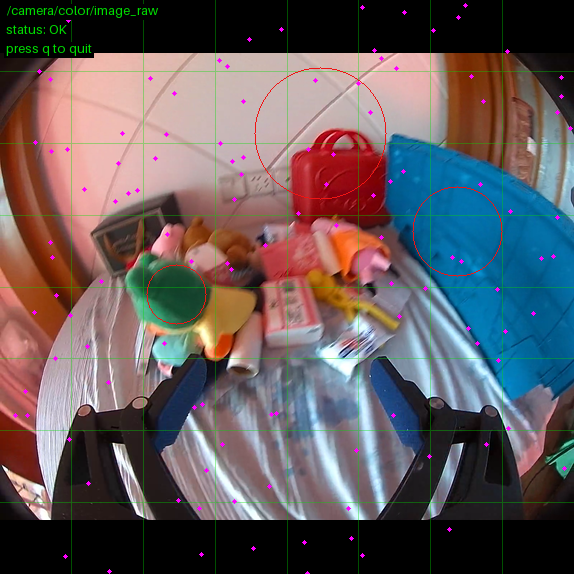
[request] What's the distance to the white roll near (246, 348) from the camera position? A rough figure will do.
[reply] 309 millimetres
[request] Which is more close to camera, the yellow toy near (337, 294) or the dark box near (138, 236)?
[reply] the yellow toy
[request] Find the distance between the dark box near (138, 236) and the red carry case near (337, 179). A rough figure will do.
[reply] 525 millimetres
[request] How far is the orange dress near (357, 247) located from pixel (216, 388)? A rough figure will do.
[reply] 336 millimetres
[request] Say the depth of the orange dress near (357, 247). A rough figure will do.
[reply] 377 millimetres
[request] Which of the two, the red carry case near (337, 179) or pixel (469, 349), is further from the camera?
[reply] the red carry case near (337, 179)
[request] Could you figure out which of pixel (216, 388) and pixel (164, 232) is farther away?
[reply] pixel (164, 232)
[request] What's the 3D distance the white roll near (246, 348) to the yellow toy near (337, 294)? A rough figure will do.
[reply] 192 millimetres
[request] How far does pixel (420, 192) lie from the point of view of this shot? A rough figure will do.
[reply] 333 millimetres
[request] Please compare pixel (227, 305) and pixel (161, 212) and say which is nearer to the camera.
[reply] pixel (227, 305)
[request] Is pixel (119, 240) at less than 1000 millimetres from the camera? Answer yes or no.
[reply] yes
